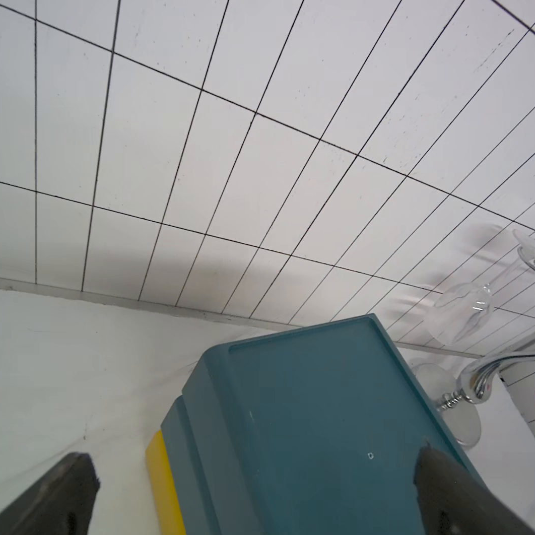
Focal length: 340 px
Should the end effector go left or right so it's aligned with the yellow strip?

Left

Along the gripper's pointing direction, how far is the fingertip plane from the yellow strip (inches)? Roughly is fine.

Roughly 6 in

